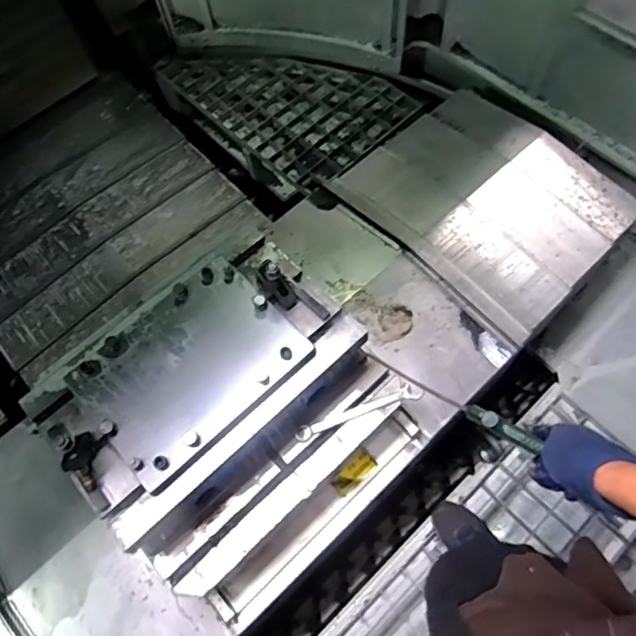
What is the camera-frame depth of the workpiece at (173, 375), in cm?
107.0
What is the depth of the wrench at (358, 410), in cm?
118.2
